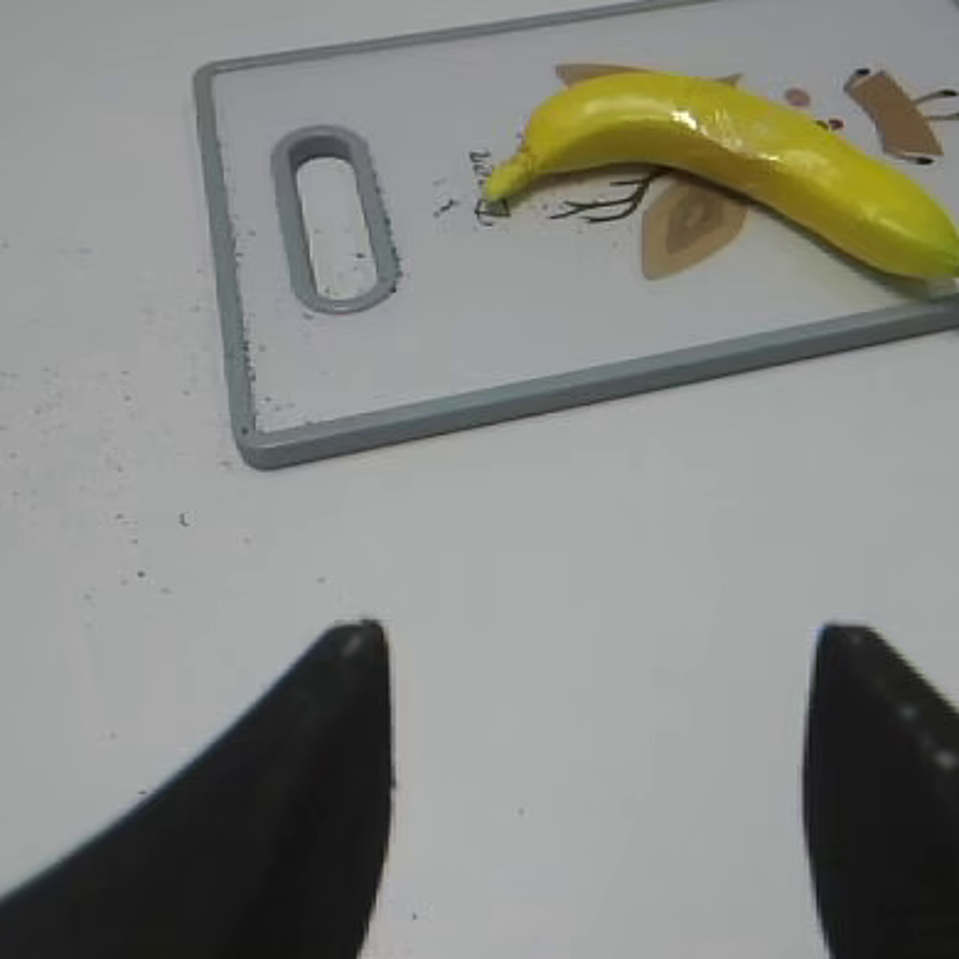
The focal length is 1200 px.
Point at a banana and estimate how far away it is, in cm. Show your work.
Position in the image: (721, 134)
Opposite edges: (527, 126), (933, 200)
Size in pixels = sqrt((933 - 527)^2 + (200 - 126)^2) = 413 px
Real size: about 15.5 cm
Distance from the camera = focal length * real size / size in pixels = 1200 * 15.5 / 413 = 45.0 cm
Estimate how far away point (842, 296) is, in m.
0.438
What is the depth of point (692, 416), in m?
0.411
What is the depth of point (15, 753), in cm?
33.6
